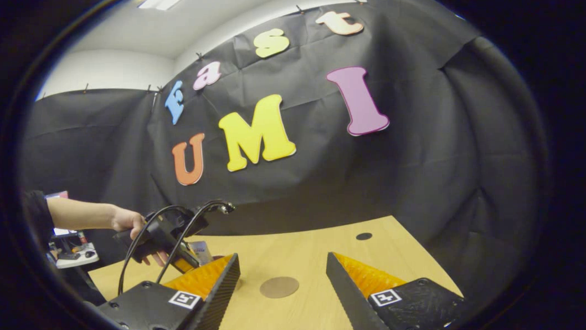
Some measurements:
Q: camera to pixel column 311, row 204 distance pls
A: About 64 cm
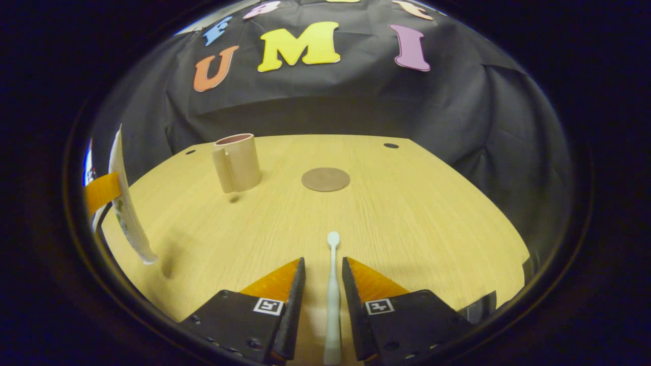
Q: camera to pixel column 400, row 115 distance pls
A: About 52 cm
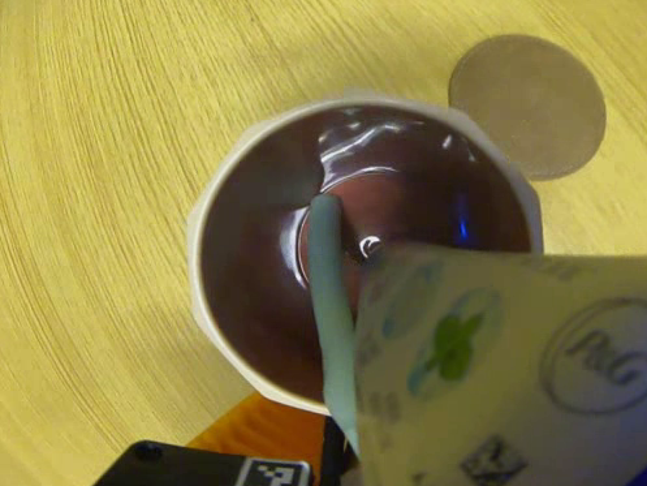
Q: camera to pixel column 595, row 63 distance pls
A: About 26 cm
